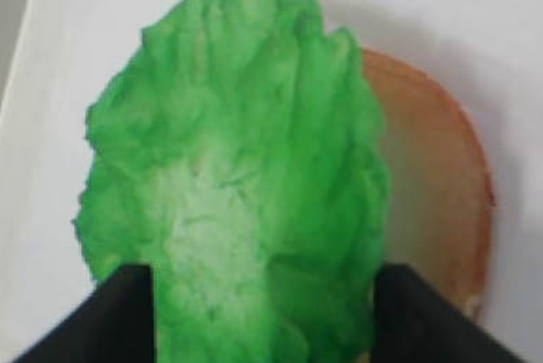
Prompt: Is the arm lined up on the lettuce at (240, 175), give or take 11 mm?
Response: No

